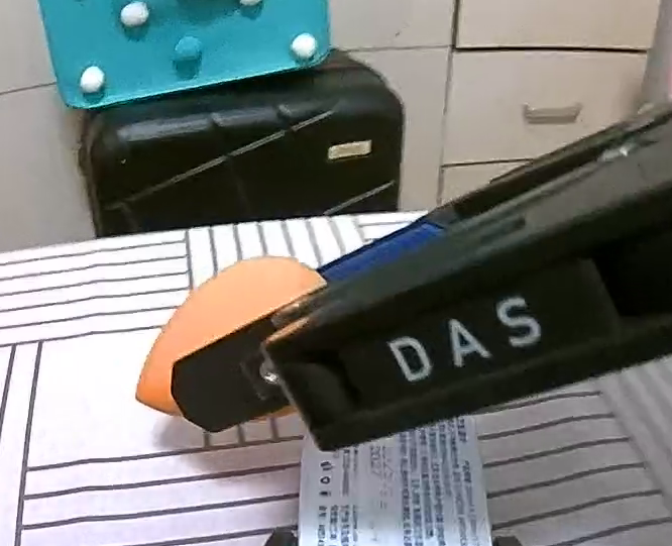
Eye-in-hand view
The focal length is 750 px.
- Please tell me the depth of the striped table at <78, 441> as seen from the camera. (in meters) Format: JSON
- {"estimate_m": 0.213}
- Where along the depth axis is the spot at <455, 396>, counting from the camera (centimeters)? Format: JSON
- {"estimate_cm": 9.6}
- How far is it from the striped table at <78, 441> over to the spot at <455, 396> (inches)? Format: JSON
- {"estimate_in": 6.0}
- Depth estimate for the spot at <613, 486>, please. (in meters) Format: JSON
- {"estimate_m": 0.202}
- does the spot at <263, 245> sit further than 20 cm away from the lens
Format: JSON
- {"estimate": true}
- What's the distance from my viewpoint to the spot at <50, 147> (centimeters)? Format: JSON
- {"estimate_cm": 94.5}
